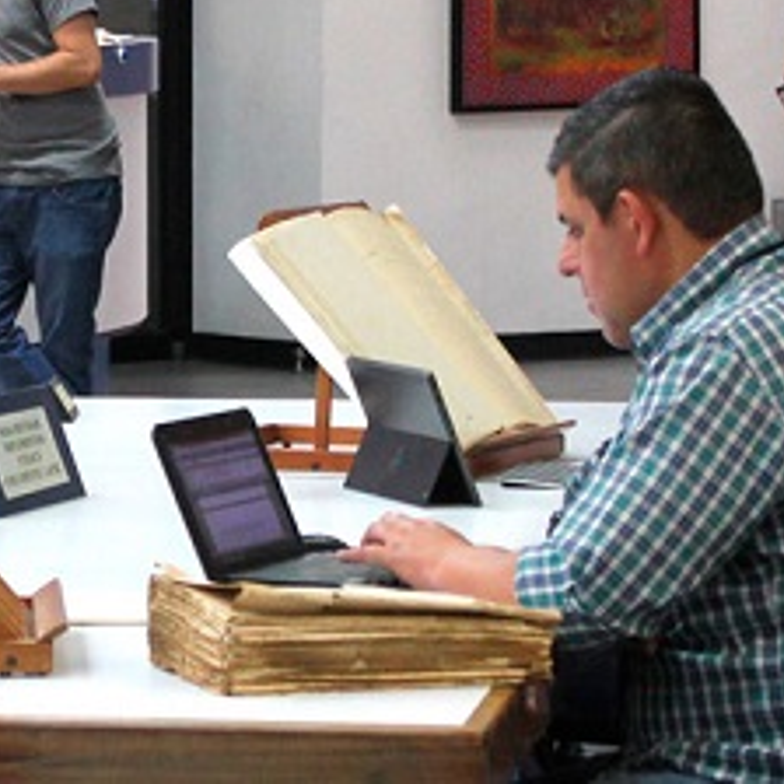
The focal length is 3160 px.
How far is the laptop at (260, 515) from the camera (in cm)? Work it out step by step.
Edges: (152, 429), (397, 584)
Actual size: about 30.0 cm
Size in pixels = sqrt((397 - 152)^2 + (584 - 429)^2) = 290 px
Distance from the camera = focal length * actual size / size in pixels = 3160 * 30.0 / 290 = 326.9 cm
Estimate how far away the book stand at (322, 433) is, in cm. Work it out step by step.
Edges: (310, 206), (307, 472)
Actual size: about 36.5 cm
Size in pixels = sqrt((310 - 307)^2 + (472 - 206)^2) = 266 px
Distance from the camera = focal length * actual size / size in pixels = 3160 * 36.5 / 266 = 433.6 cm
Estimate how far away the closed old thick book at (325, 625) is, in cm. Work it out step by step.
Edges: (146, 627), (551, 664)
Actual size: about 35.7 cm
Size in pixels = sqrt((551 - 146)^2 + (664 - 627)^2) = 407 px
Distance from the camera = focal length * actual size / size in pixels = 3160 * 35.7 / 407 = 277.2 cm
